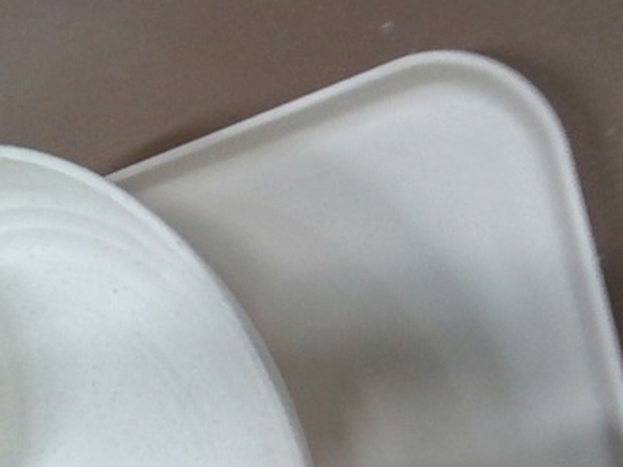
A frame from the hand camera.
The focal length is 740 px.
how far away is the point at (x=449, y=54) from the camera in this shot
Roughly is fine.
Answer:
~19 cm
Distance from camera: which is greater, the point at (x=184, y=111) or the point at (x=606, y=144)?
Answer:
the point at (x=184, y=111)
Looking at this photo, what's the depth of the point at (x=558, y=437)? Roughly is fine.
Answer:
~18 cm
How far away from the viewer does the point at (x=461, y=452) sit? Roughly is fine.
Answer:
~19 cm
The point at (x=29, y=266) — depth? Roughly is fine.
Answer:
~20 cm
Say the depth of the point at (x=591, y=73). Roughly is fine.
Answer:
~18 cm
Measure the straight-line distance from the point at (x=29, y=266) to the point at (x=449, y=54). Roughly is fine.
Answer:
~12 cm
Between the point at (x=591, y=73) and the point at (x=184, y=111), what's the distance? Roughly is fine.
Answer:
~12 cm
